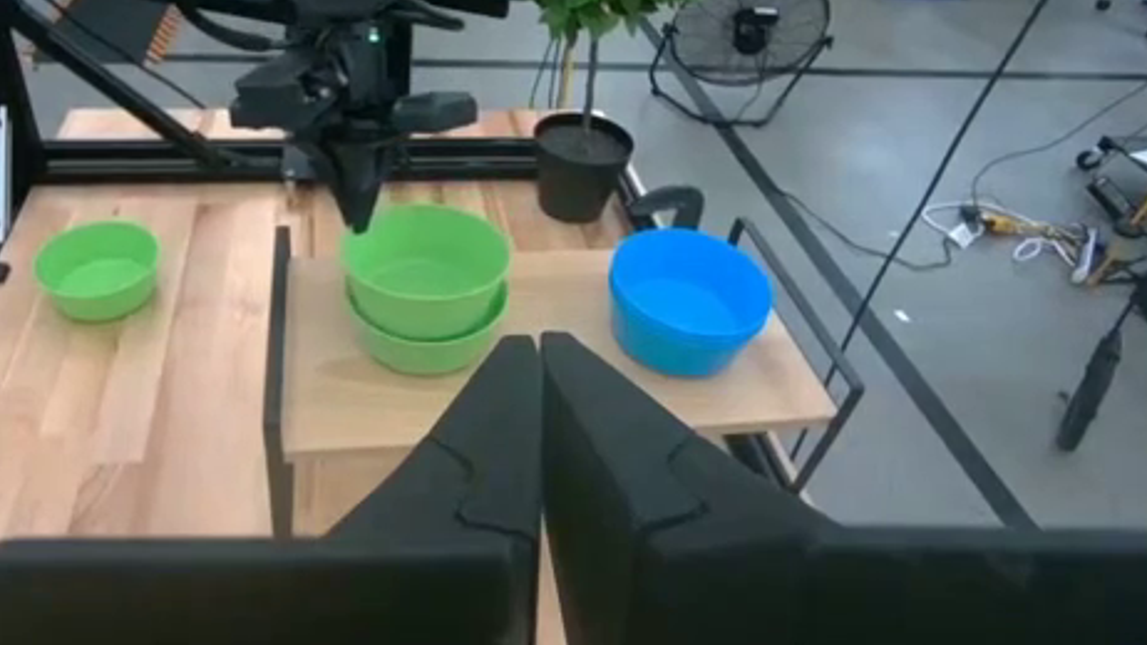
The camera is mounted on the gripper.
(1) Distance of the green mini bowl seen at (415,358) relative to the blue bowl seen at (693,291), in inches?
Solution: 9.0 inches.
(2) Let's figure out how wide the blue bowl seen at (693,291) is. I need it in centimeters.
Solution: 11.3 centimeters.
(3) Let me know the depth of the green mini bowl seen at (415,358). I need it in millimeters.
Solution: 554 millimeters.
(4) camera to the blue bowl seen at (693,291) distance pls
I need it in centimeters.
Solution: 62.8 centimeters.
